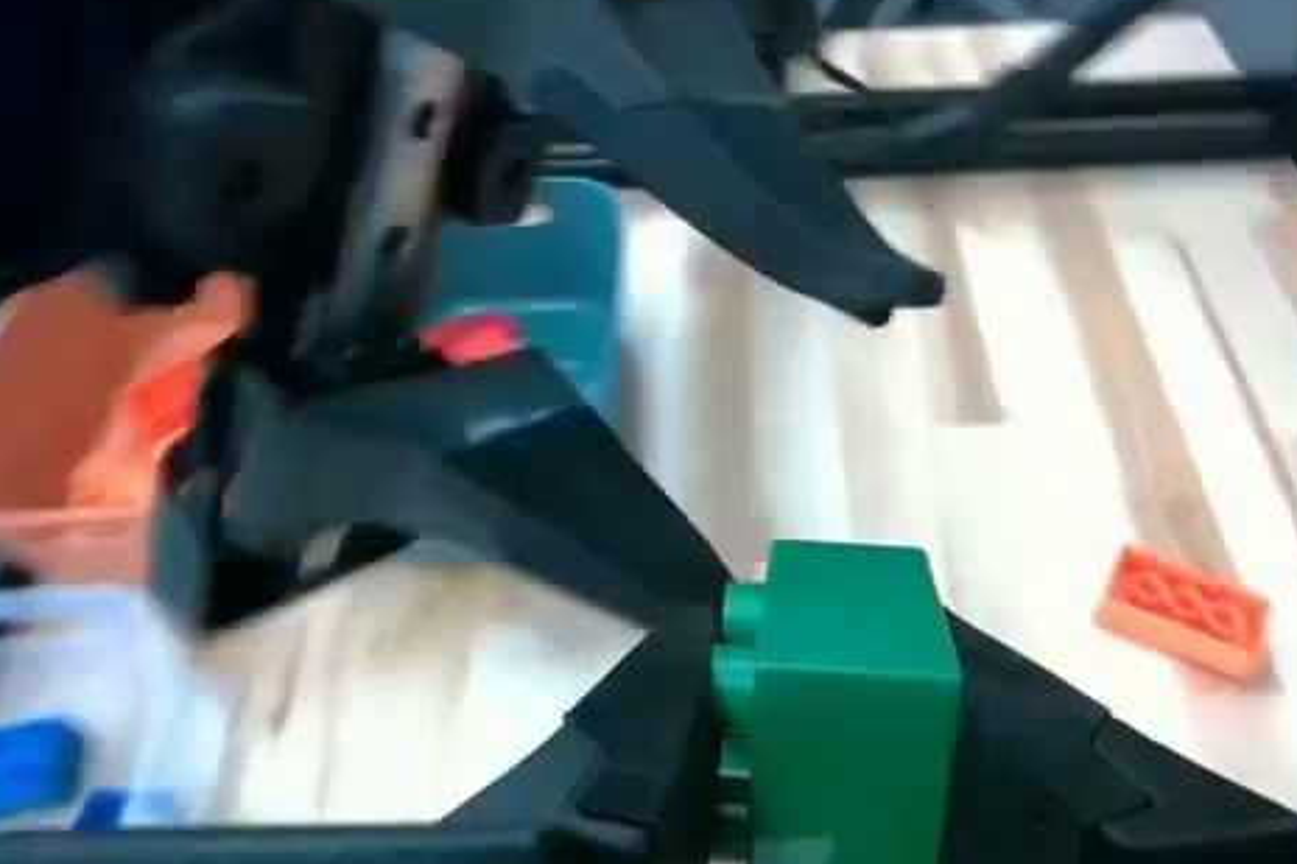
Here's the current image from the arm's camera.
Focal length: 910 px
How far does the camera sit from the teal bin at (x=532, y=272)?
20 in, roughly.
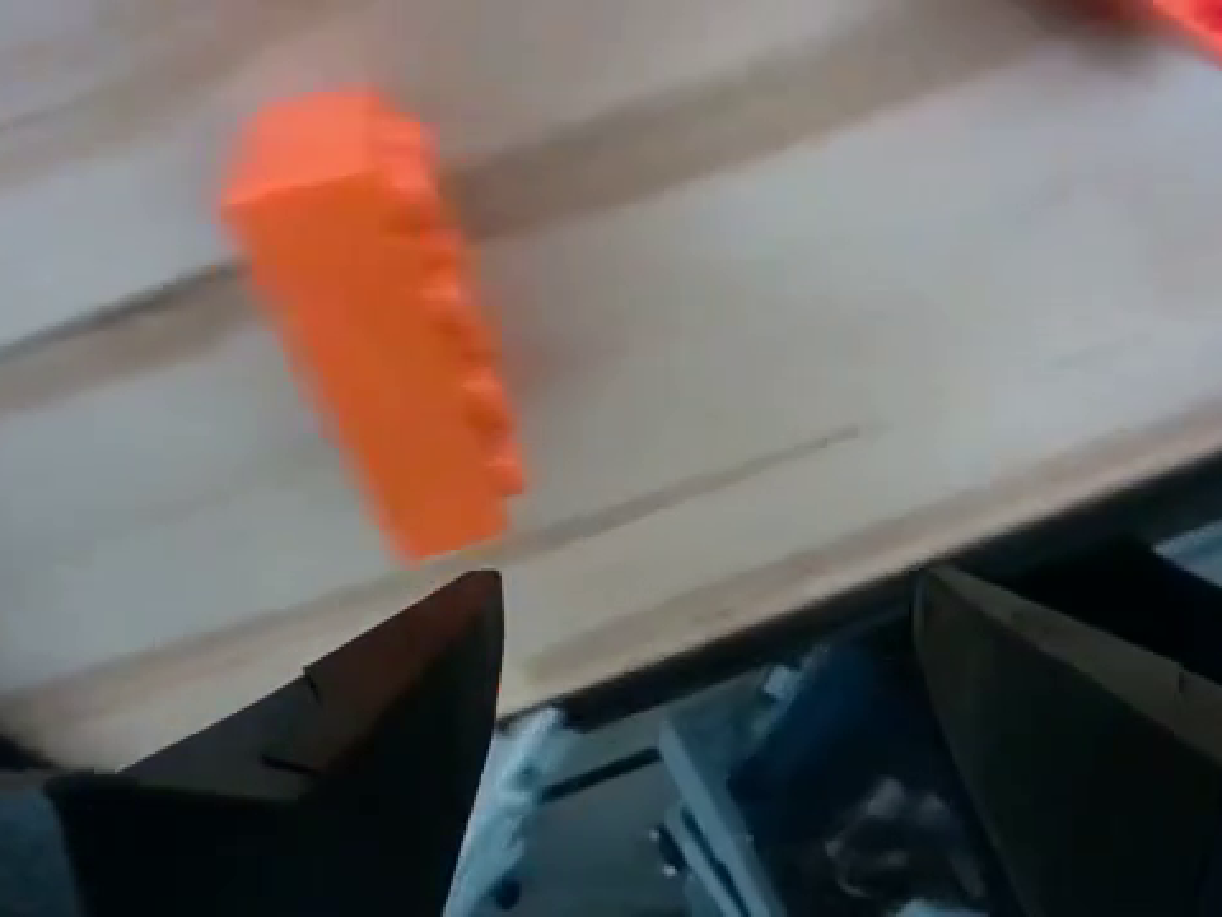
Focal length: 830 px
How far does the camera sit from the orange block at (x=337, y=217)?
4 in, roughly.
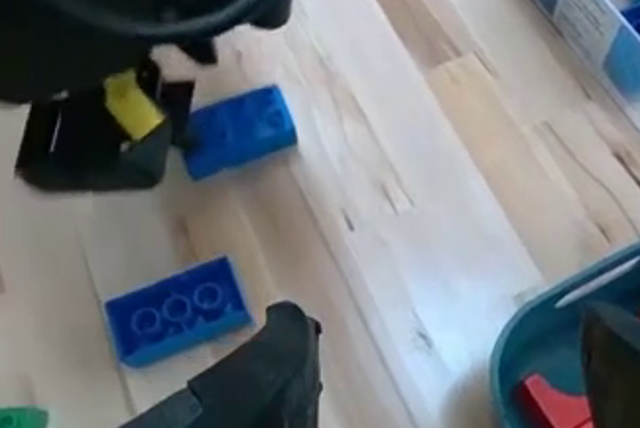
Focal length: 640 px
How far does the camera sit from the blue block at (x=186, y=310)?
13 in, roughly.
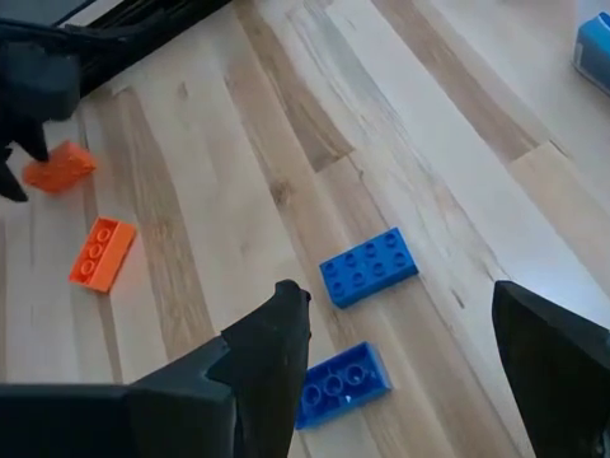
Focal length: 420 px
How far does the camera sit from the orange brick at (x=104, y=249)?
15 in, roughly.
